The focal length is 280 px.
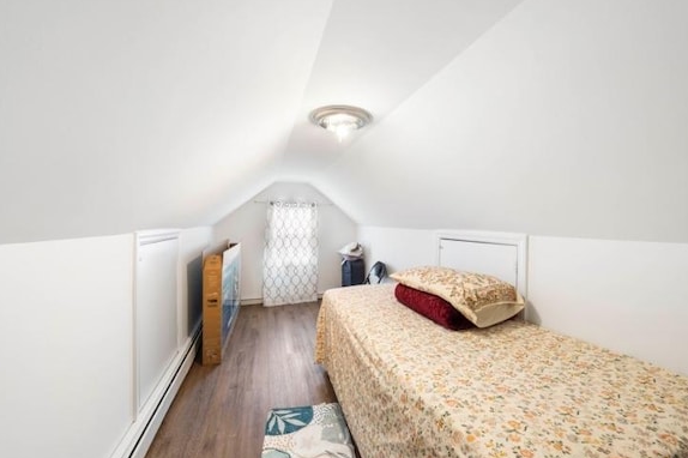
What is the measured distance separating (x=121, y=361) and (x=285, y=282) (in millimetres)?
3052

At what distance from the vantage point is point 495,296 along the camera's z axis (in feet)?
5.21

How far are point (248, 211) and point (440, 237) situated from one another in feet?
9.99

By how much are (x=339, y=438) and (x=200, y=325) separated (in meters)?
2.09

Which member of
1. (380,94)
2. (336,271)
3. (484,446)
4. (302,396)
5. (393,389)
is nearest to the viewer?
(484,446)

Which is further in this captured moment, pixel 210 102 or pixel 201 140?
pixel 201 140

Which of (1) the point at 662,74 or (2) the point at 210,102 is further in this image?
(2) the point at 210,102

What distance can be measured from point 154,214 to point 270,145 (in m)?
0.89

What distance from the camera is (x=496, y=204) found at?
1.66 meters

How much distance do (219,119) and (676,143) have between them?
5.25ft

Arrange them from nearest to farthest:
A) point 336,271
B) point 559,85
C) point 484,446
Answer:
point 484,446, point 559,85, point 336,271

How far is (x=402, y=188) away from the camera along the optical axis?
7.74ft

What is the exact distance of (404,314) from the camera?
5.87 feet

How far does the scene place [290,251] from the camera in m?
4.51

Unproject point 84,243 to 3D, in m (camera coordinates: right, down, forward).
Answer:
(-1.05, 0.06, 1.18)

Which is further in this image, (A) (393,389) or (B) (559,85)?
(A) (393,389)

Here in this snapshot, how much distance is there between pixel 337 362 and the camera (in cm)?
194

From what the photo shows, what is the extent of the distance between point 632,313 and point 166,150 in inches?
81.4

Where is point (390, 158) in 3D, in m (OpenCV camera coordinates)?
(0.35, -0.52, 2.09)

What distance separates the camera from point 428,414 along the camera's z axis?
35.5 inches

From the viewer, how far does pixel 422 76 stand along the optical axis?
125 cm

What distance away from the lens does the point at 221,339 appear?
2632 millimetres

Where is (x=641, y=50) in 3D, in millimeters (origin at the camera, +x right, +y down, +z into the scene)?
(803, -479, 742)
